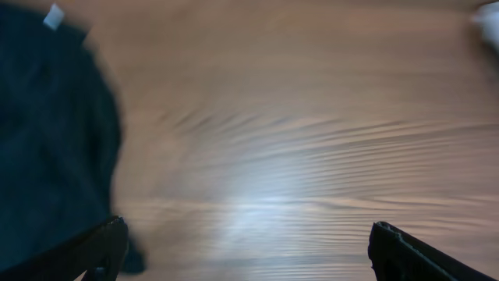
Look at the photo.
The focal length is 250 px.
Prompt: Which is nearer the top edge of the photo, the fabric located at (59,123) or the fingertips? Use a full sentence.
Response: The fabric located at (59,123) is closer to the top edge than the fingertips.

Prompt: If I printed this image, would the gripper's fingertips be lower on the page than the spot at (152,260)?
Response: No.

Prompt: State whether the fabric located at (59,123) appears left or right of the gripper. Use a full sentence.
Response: Relative to the end effector, the fabric located at (59,123) falls on the left.

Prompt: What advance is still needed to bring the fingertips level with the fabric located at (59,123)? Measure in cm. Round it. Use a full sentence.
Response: Ignoring sideways offset, the fabric located at (59,123) is ahead of the fingertips along the gripper's axis by 20 cm.

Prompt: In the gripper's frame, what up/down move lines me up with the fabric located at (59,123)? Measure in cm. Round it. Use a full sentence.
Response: The TCP, moving up or down in the tool frame to center on the fabric located at (59,123), needs to go 4 cm down.

